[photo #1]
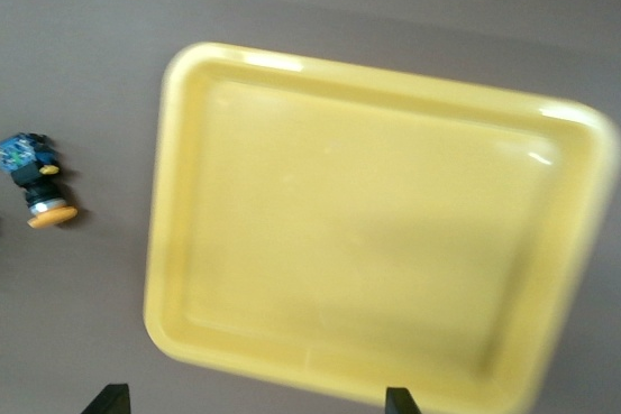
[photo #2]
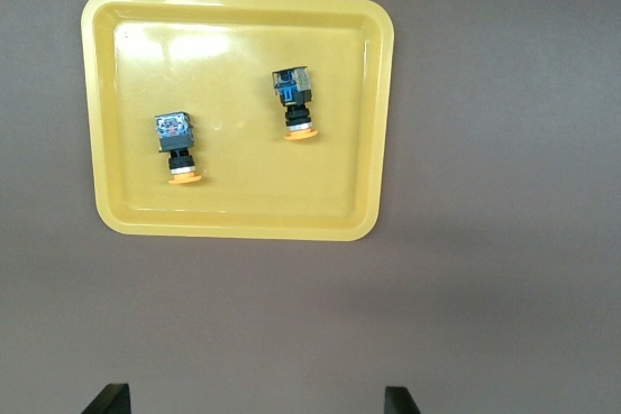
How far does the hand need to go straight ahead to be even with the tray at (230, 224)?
Around 368 millimetres

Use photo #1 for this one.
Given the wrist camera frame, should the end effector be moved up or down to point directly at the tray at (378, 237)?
Up

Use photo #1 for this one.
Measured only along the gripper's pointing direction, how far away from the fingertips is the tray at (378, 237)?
Around 209 millimetres

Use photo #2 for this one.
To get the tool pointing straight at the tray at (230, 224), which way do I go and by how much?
57 millimetres to the left and 34 millimetres up

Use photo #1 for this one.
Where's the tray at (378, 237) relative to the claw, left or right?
Right

